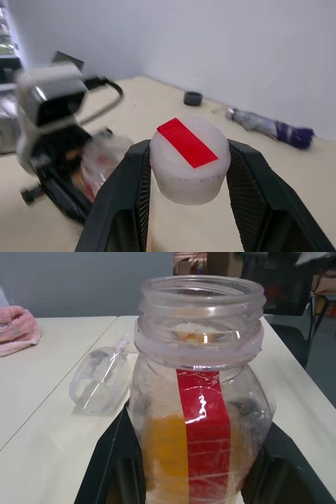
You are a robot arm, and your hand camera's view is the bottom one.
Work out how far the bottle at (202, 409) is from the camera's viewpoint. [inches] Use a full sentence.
In this image, the depth of the bottle at (202, 409) is roughly 2.3 in.
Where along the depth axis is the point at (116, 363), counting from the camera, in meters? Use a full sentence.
The point at (116, 363) has a depth from the camera of 0.298 m.
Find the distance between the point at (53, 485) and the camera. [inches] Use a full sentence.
Looking through the camera, the point at (53, 485) is about 7.8 in away.
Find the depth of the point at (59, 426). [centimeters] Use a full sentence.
Seen from the camera, the point at (59, 426) lies at a depth of 26.4 cm.
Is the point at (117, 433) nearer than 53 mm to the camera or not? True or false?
false
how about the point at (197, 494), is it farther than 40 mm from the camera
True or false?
true
